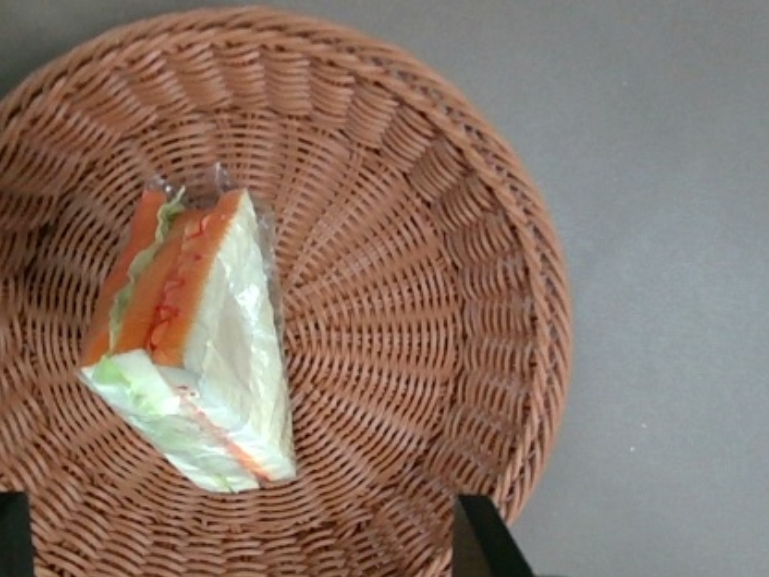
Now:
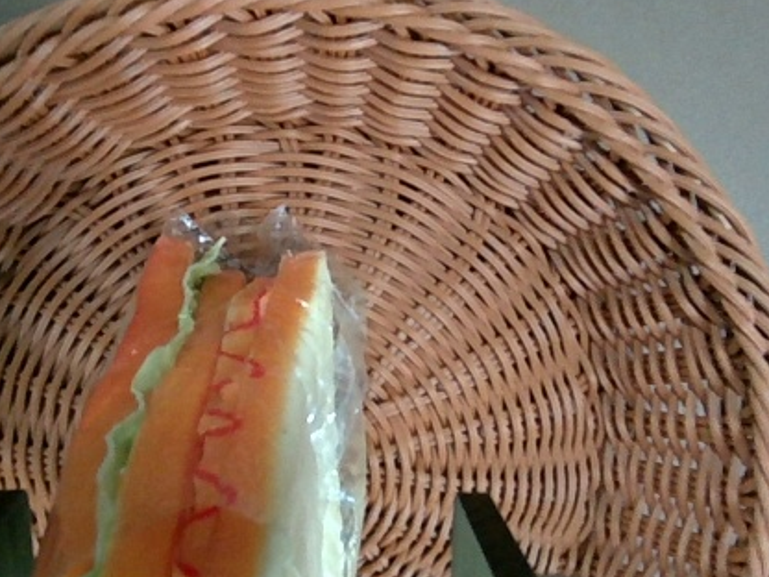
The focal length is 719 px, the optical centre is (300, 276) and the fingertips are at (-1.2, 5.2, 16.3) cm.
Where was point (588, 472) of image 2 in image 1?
[453, 324]
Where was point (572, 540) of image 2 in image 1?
[448, 373]
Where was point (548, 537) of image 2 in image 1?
[429, 370]
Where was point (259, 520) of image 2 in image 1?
[189, 319]
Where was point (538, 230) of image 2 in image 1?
[396, 162]
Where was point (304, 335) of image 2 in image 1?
[226, 236]
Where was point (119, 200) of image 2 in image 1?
[117, 172]
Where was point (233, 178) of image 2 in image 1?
[189, 149]
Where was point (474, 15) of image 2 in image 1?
[312, 32]
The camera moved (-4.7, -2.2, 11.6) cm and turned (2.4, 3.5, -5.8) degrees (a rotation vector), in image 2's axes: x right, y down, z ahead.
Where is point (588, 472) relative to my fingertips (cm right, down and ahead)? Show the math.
Same point in image 1: (453, 324)
Lens distortion: small
Corrected for the turn = (453, 324) rotated by (-2.4, -3.5, 5.8) degrees = (401, 367)
Disparity in x = 401 - 588 = -187 px
Pixels from centre = 401 - 300 = 101 px
Depth = (focal length × move right - pixels from centre × move ahead) / disparity = (719 × (-4.7) - 101 × 11.6) / (-187) = (-3379.3 - 1171.6) / (-187) = -4550.9 / (-187) = 24.3 cm
Right of the camera = (x - centre x) × depth / focal length = (588 - 300) × 24.3 / 719 = 9.7 cm
Down from the camera = (y - centre y) × depth / focal length = (472 - 276) × 24.3 / 719 = 6.6 cm
Offset = (right, down, depth) - fingertips = (9.7, 6.6, 24.3) - (-1.2, 5.2, 16.3) = (10.9, 1.4, 8.0) cm
If I closed now, would that point be between the fingertips? no
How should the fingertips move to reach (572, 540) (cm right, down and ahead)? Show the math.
Same point in image 1: (448, 373)
Lens distortion: small
Corrected for the turn = (448, 373) rotated by (-2.4, -3.5, 5.8) degrees = (392, 415)
Disparity in x = 392 - 572 = -180 px
Pixels from centre = 392 - 300 = 92 px
Depth = (focal length × move right - pixels from centre × move ahead) / disparity = (719 × (-4.7) - 92 × 11.6) / (-180) = (-3379.3 - 1067.2) / (-180) = -4446.5 / (-180) = 24.7 cm
Right of the camera = (x - centre x) × depth / focal length = (572 - 300) × 24.7 / 719 = 9.3 cm
Down from the camera = (y - centre y) × depth / focal length = (540 - 276) × 24.7 / 719 = 9.1 cm
Offset = (right, down, depth) - fingertips = (9.3, 9.1, 24.7) - (-1.2, 5.2, 16.3) = (10.5, 3.9, 8.4) cm
If I closed now, would that point be between the fingertips? no
